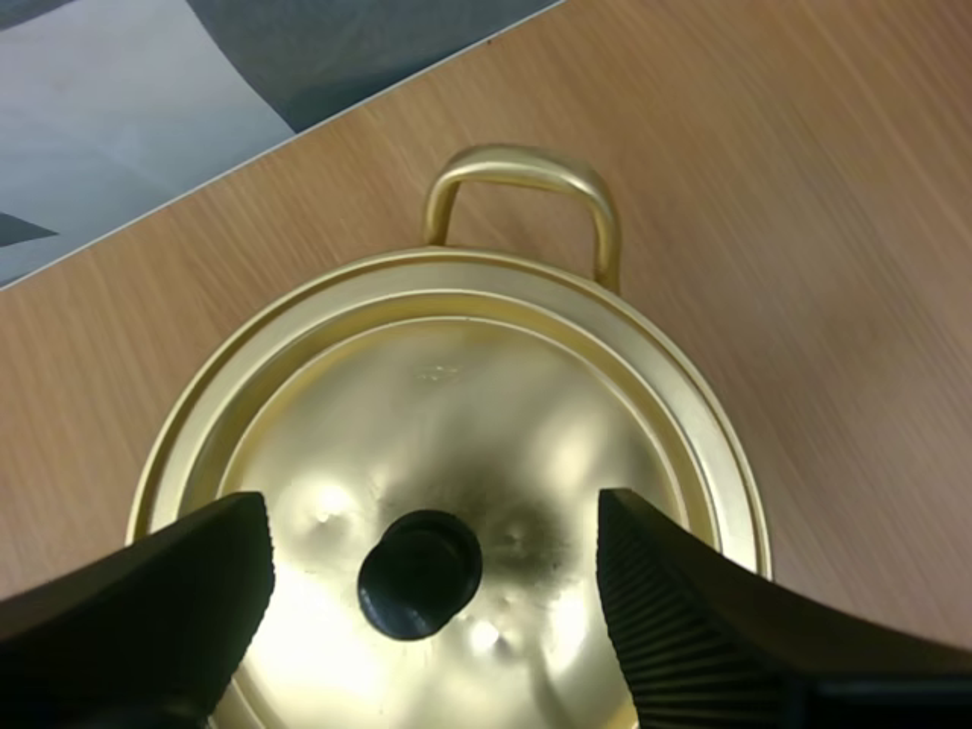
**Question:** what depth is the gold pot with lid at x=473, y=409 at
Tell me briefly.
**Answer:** Around 16.7 centimeters.

